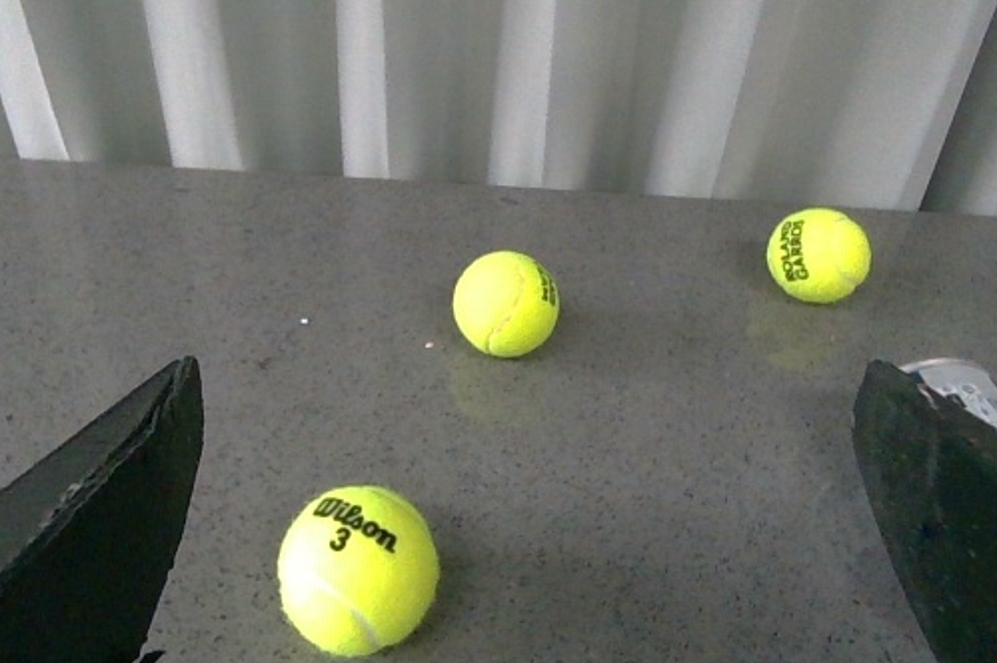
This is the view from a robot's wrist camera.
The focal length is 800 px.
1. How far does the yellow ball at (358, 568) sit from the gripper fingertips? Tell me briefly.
Roughly 0.254 metres.
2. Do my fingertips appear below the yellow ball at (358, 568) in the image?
No.
